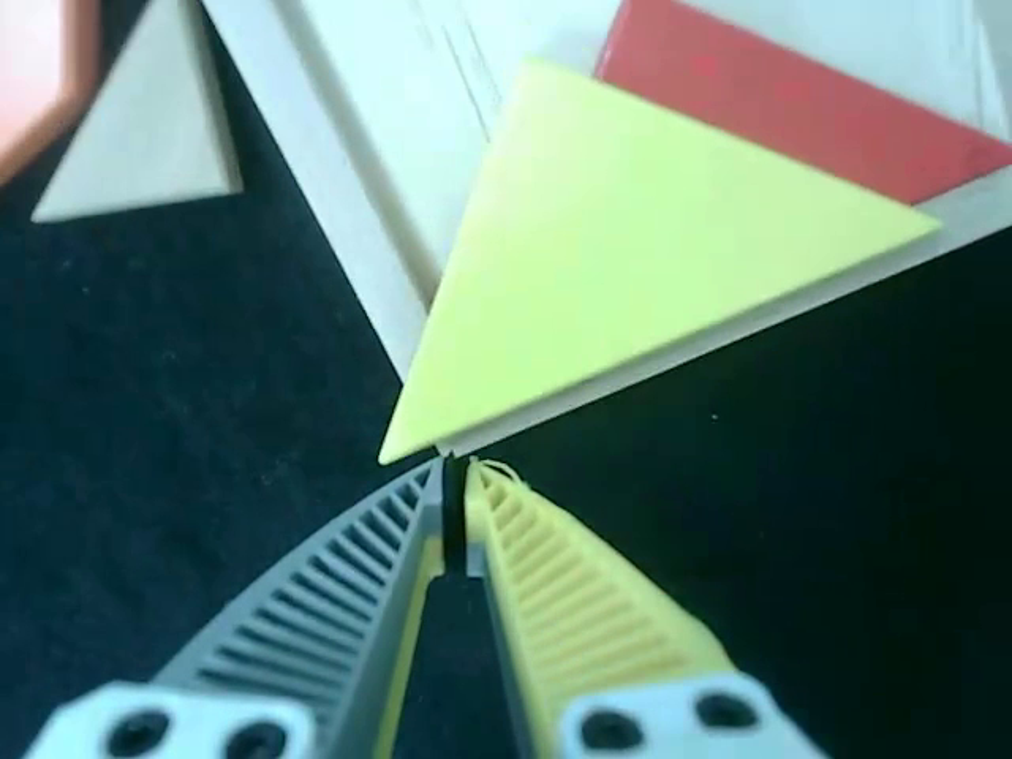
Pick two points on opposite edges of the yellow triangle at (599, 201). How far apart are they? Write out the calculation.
True span ≈ 4.7 cm
Endpoints: (542, 65), (661, 347)
Apparent span = sqrt((661 - 542)^2 + (347 - 65)^2) = 306 px
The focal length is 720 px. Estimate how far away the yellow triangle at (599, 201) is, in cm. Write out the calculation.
Depth = focal length * true span / apparent span = 720 * 4.7 / 306 = 11.1 cm
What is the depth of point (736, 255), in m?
0.113
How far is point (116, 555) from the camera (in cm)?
14.5
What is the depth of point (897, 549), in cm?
14.1
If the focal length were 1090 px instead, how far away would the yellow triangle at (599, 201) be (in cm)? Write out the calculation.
Depth = focal length * true span / apparent span = 1090 * 4.7 / 306 = 16.7 cm
